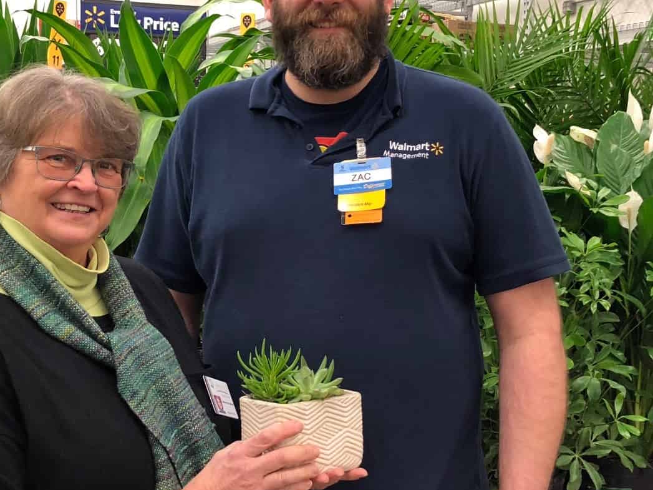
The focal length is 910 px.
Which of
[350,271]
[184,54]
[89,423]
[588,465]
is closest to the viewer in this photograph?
[89,423]

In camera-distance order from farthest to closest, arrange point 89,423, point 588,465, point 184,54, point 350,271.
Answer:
1. point 184,54
2. point 588,465
3. point 350,271
4. point 89,423

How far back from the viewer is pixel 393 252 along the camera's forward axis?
3.77ft

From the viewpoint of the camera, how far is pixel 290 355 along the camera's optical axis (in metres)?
1.13

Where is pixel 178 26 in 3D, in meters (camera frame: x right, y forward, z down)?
(-0.79, 4.79, -1.16)

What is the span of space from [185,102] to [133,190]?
0.99ft

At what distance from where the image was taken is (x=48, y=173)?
1004mm

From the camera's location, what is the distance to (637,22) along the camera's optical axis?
5.16 meters

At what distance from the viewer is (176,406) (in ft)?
3.31

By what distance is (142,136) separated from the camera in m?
1.63

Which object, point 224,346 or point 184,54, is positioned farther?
point 184,54

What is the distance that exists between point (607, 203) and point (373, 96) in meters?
0.57

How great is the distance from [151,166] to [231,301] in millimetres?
646

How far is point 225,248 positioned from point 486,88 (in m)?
1.07

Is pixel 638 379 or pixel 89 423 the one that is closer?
pixel 89 423

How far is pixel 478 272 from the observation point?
1.22 metres

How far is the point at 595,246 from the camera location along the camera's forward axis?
155 cm

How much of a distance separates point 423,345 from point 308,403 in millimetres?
252

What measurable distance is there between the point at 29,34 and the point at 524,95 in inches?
50.1

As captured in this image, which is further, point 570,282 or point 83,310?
point 570,282

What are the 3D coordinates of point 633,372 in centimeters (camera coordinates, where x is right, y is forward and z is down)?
(51, 156, 21)

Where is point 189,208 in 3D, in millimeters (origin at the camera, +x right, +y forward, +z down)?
(-196, 1300, -53)

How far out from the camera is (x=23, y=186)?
100cm
